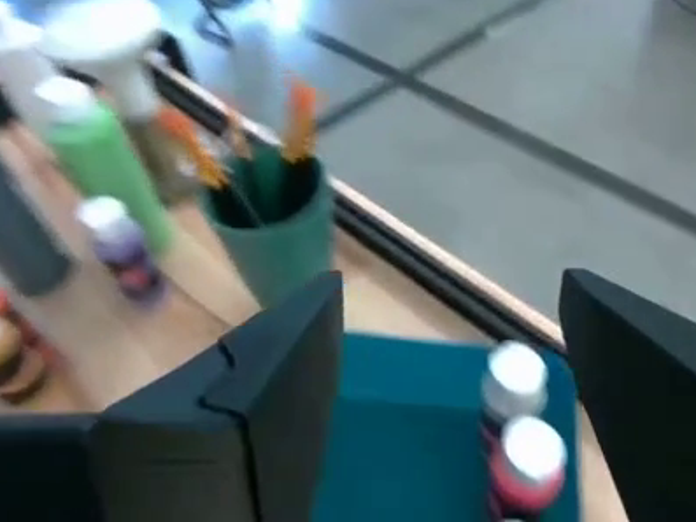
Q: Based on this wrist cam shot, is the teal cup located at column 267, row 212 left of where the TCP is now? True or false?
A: true
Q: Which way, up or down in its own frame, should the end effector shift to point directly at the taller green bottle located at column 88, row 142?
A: down
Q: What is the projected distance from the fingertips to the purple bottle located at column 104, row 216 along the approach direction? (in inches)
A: ~10.6 in
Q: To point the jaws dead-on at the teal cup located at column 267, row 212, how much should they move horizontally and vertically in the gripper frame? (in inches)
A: left: 4.6 in, then down: 3.9 in
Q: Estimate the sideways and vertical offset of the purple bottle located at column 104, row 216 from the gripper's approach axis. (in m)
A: left: 0.223 m, then down: 0.092 m
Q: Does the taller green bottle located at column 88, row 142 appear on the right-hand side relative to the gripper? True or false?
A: false
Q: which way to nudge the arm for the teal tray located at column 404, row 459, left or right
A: left
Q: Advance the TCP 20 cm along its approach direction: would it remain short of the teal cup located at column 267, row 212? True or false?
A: true
